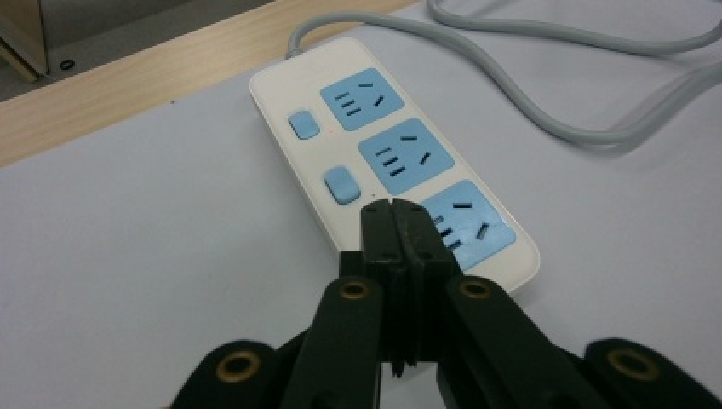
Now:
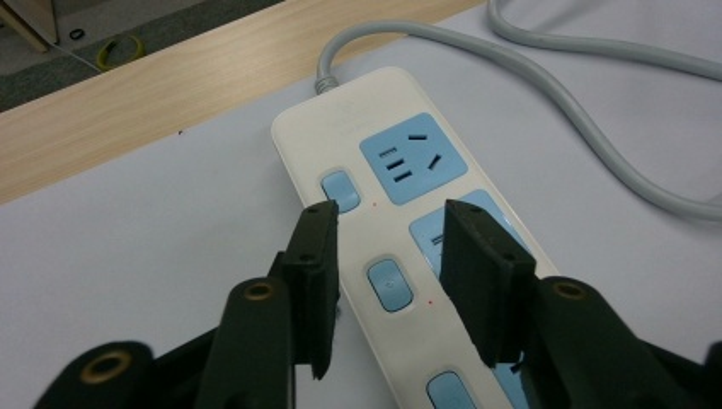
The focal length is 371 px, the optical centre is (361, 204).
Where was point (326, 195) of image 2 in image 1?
[293, 128]
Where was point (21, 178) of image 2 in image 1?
[29, 149]
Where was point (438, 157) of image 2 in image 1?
[382, 97]
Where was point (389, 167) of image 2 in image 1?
[342, 106]
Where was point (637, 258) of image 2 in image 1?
[546, 176]
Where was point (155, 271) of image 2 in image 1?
[151, 205]
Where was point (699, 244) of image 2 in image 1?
[593, 165]
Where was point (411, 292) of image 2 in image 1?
[358, 189]
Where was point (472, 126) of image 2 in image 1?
[416, 88]
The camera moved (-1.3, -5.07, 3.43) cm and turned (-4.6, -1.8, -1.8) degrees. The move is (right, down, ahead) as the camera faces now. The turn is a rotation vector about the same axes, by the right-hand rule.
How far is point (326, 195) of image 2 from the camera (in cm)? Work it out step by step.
In image 1: (293, 128)
Lens distortion: small
With the camera's turn undone = (293, 128) rotated by (4.6, 1.8, 1.8) degrees = (307, 95)
Parallax in y = 95 - 195 = -100 px
Pixels from centre = 95 - 204 = -109 px
Depth = (focal length × move down - pixels from centre × move ahead) / parallax = (371 × (-5.07) - (-109) × 3.43) / (-100) = (-1880.97 - (-373.87)) / (-100) = -1507.1 / (-100) = 15.1 cm
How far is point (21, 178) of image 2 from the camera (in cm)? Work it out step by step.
In image 1: (29, 149)
Lens distortion: small
With the camera's turn undone = (29, 149) rotated by (4.6, 1.8, 1.8) degrees = (47, 110)
Parallax in y = 110 - 178 = -68 px
Pixels from centre = 110 - 204 = -94 px
Depth = (focal length × move down - pixels from centre × move ahead) / parallax = (371 × (-5.07) - (-94) × 3.43) / (-68) = (-1880.97 - (-322.42)) / (-68) = -1558.55 / (-68) = 22.9 cm
